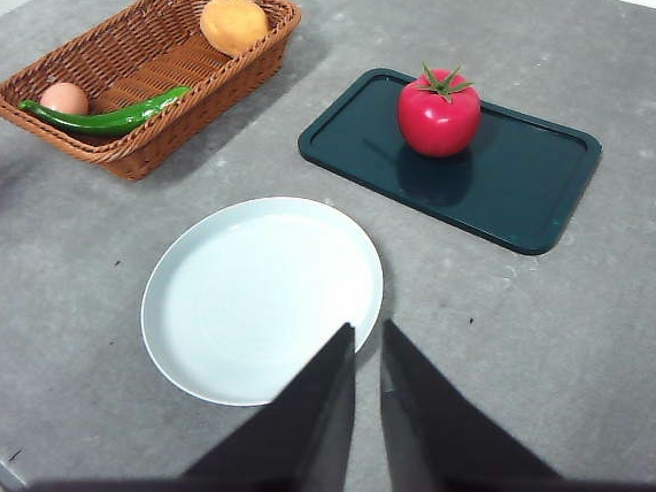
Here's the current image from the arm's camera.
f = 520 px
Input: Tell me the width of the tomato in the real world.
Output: It measures about 75 millimeters.
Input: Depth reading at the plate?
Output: Somewhere near 411 millimeters.
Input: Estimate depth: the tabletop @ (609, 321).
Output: 390 millimeters, roughly.
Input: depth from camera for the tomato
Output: 455 millimeters.
